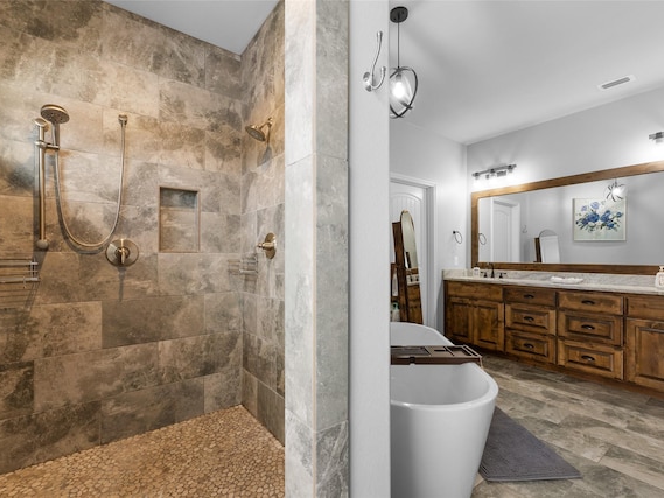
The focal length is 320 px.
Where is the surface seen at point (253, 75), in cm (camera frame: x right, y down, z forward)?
(-56, -125, 232)

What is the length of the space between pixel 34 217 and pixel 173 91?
1157mm

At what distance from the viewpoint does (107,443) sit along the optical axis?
200 cm

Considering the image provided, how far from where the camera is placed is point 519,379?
9.75 feet

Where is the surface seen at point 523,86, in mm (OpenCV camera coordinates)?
(1791, -1515, 2926)

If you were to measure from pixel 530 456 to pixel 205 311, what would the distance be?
2281mm

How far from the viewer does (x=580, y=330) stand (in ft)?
9.54

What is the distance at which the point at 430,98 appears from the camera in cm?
316

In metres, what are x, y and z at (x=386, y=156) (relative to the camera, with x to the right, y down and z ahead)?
(0.18, -0.29, 1.01)

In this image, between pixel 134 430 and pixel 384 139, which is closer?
pixel 384 139

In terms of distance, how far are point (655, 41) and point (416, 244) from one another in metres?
2.45

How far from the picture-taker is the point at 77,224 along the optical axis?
6.41 feet

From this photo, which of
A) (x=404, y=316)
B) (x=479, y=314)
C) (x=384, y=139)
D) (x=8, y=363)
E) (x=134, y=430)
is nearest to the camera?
(x=384, y=139)

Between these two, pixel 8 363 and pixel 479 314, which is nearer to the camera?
pixel 8 363

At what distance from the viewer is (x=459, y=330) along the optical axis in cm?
385

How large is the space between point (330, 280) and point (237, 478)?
148 centimetres

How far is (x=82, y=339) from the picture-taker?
6.41 feet

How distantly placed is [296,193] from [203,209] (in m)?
1.68

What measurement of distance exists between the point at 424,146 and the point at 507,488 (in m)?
3.33

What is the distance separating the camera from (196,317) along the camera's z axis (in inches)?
91.4

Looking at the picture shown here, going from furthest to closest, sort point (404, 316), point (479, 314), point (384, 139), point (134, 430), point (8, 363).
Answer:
point (479, 314)
point (404, 316)
point (134, 430)
point (8, 363)
point (384, 139)

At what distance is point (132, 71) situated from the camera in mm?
2112

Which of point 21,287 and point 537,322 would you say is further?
point 537,322
